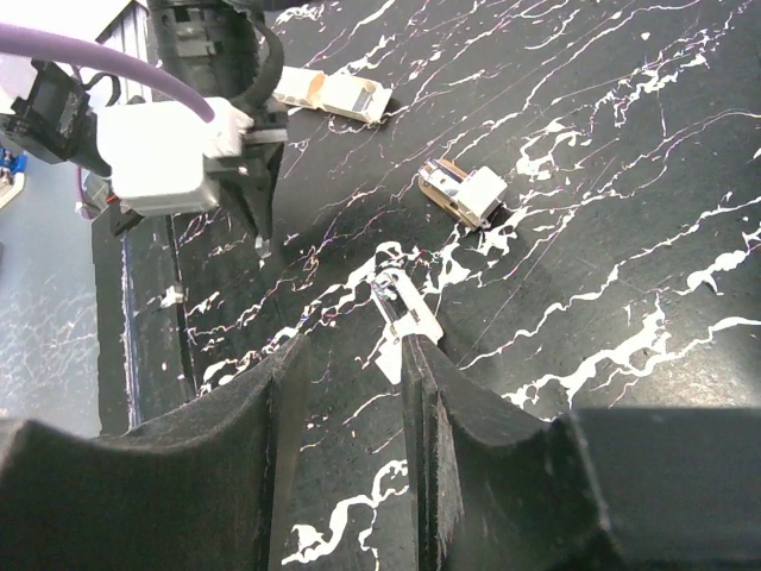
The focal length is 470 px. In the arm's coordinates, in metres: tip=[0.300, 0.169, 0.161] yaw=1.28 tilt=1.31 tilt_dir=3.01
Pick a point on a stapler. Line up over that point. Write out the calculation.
Stapler: at (401, 312)
Spot straight below the gripper: (490, 401)
Error right in the picture ≈ -0.048 m
Error up in the picture ≈ 0.058 m
Picture right, in the arm's axes = (cos(yaw), sin(yaw)) = (cos(1.28), sin(1.28)) = (0.287, 0.958)
Picture up, in the arm's axes = (-sin(yaw), cos(yaw)) = (-0.958, 0.287)
Move = error right · picture right + error up · picture up = -0.048 · (0.287, 0.958) + 0.058 · (-0.958, 0.287) = (-0.069, -0.029) m
Goal = tip + move = (0.300, 0.169) + (-0.069, -0.029) = (0.231, 0.140) m
Length of the move = √((-0.069)² + (-0.029)²) = 0.075 m
Lined up already (within 0.02 m)? 0.075 ≥ 0.02, so no
